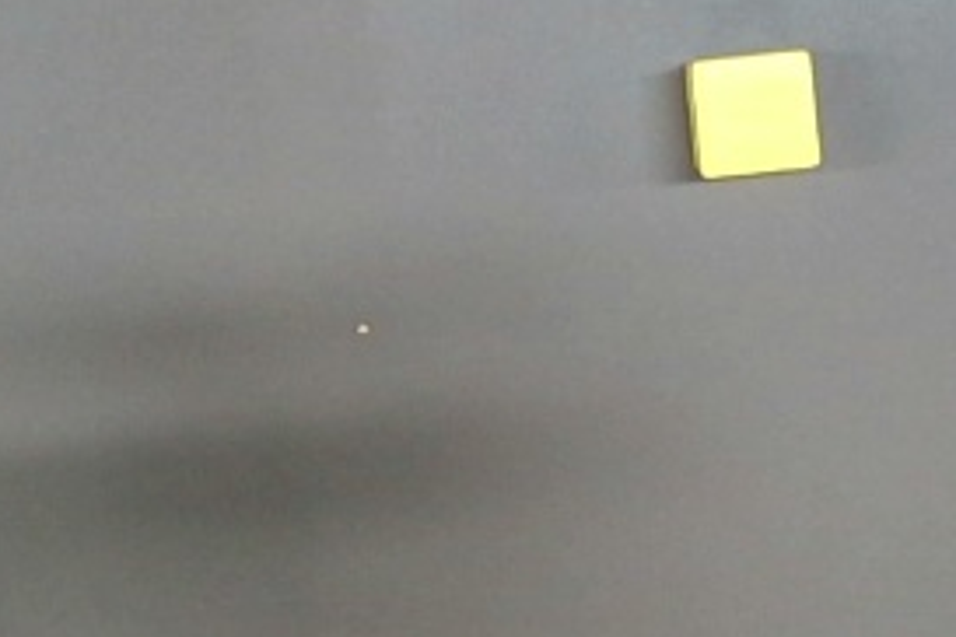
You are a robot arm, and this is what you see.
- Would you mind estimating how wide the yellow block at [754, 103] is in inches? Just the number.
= 2.1
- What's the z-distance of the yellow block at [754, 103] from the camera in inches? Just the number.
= 22.6
